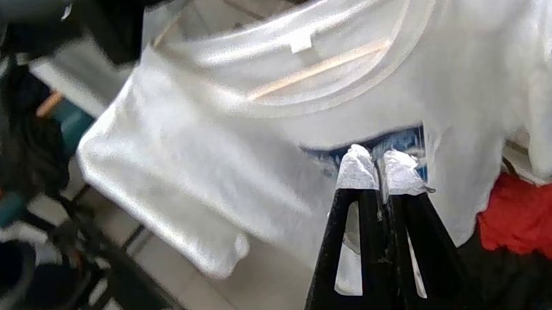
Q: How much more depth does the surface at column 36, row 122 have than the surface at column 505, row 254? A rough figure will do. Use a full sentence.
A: From the camera, the surface at column 36, row 122 is more distant than the surface at column 505, row 254 by 0.3 m.
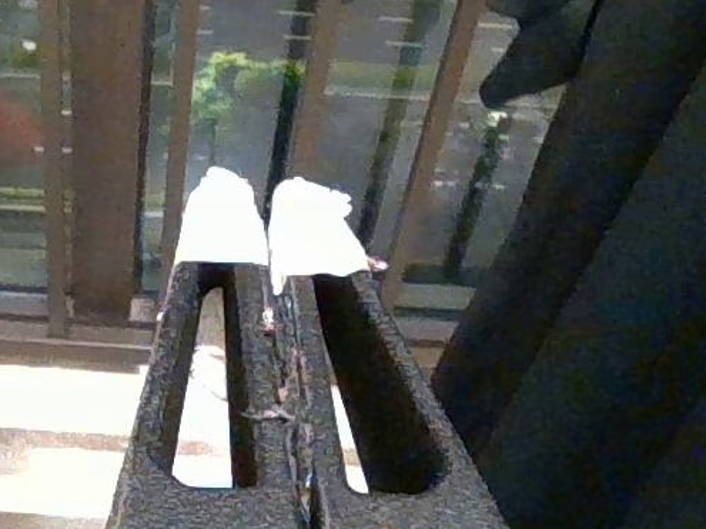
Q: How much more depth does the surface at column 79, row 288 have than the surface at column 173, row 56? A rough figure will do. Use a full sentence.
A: From the camera, the surface at column 79, row 288 is more distant than the surface at column 173, row 56 by 0.2 m.
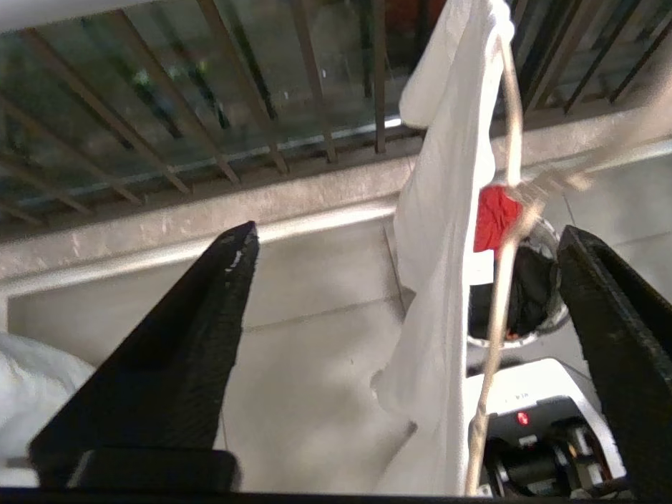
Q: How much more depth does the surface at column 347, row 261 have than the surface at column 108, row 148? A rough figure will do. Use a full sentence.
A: From the camera, the surface at column 347, row 261 is more distant than the surface at column 108, row 148 by 0.4 m.
